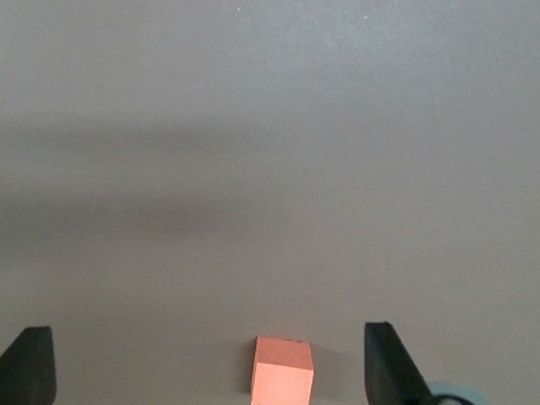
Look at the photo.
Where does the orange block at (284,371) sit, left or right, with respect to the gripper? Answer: right
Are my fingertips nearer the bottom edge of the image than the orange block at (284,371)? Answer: no
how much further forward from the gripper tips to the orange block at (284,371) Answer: around 14.8 in
